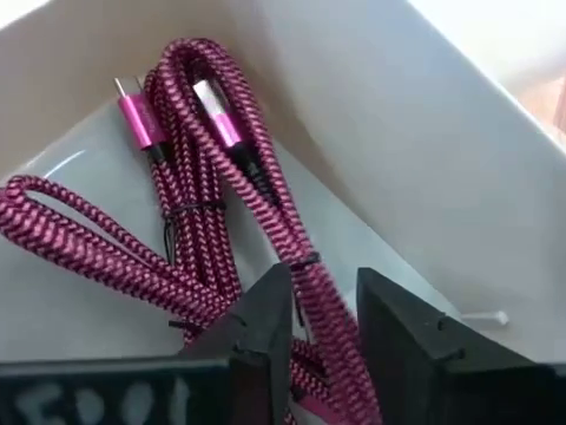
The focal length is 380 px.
If the end effector wanted to touch the white bin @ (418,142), how should it shift along each of its own axes? No need to be exact.
Answer: right by 3 cm, up by 4 cm and forward by 2 cm
